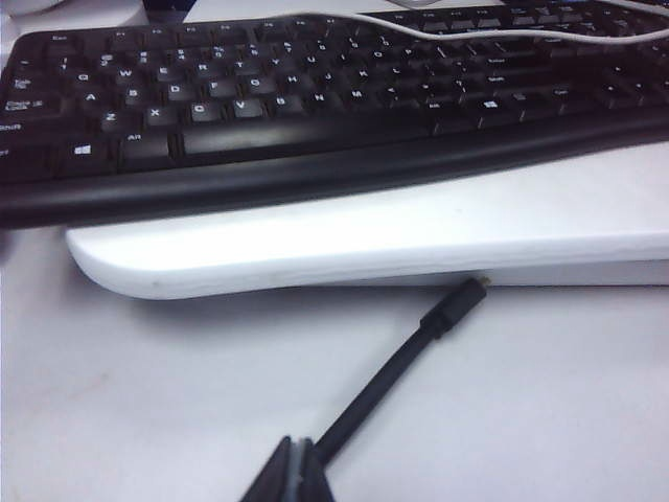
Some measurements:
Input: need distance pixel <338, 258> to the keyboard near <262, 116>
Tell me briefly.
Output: Estimated: 8.0 cm.
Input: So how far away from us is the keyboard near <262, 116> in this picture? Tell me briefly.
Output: Somewhere near 21.6 cm.
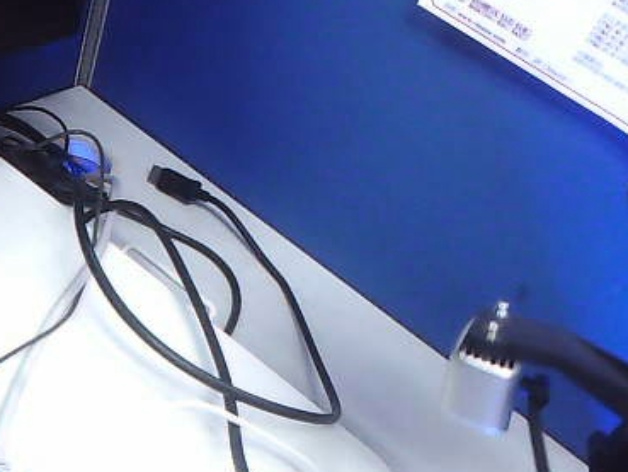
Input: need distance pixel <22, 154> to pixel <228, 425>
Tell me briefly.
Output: Estimated: 28.3 cm.
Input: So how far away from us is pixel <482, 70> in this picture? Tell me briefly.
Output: Somewhere near 53.1 cm.
